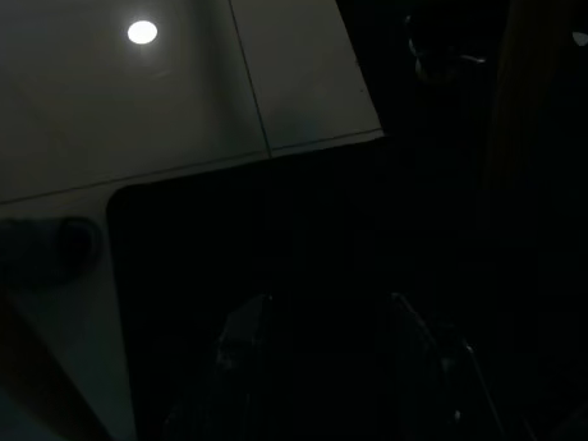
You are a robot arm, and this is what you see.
Between the surface at (x=175, y=9) and the surface at (x=100, y=154), which is at greater depth?
The surface at (x=175, y=9)
Who's farther from the camera here, the surface at (x=120, y=412) or the surface at (x=41, y=382)?
The surface at (x=120, y=412)
Work out how far the surface at (x=202, y=12) is from the camera's viewpoint. Round it.
About 92 cm
